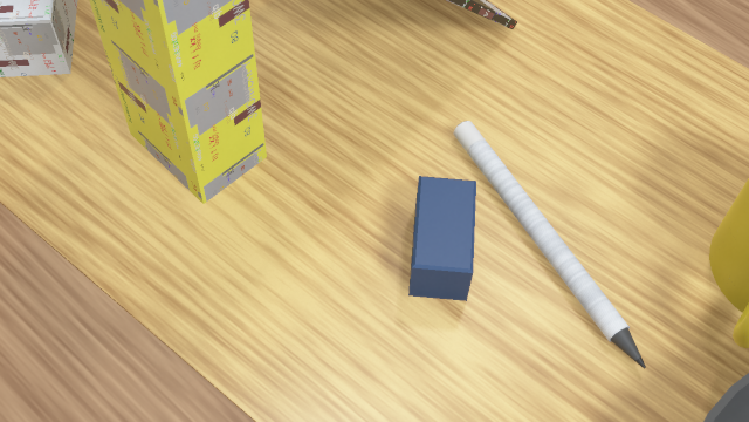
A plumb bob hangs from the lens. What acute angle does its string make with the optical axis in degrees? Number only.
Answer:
32
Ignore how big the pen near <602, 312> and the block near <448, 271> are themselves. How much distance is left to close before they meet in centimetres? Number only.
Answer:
1.6
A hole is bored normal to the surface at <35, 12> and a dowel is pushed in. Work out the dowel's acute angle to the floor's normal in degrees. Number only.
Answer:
1
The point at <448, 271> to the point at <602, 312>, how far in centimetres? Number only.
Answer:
7.1
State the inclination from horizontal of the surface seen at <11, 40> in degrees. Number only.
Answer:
90
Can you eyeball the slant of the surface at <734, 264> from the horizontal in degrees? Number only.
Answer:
90
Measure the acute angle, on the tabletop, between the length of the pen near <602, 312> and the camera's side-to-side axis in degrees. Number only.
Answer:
60
